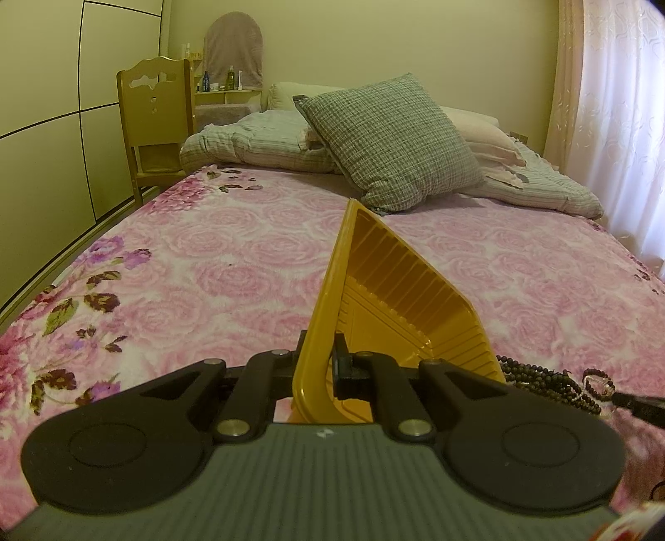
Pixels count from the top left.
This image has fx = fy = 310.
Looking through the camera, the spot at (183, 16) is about 1.5 m away.
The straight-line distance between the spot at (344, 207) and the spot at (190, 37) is 2.0 m.
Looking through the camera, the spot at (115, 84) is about 1.3 m away.
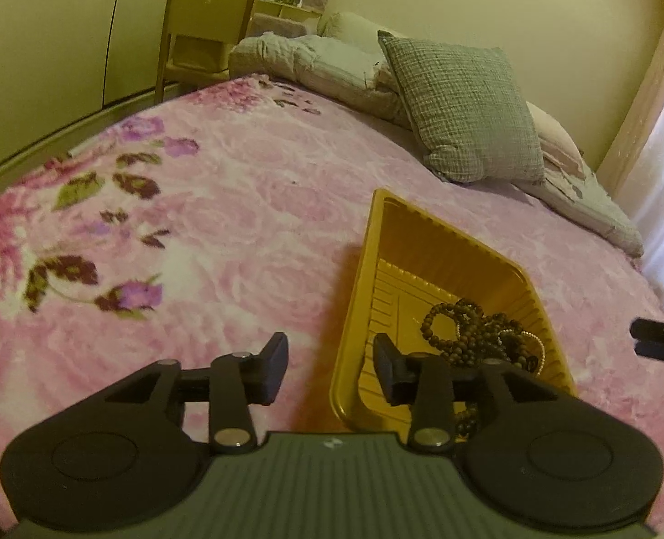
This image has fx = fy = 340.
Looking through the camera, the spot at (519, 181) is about 0.9 m away.
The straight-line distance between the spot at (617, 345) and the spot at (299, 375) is 0.6 m.
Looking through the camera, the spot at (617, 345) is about 0.5 m away.
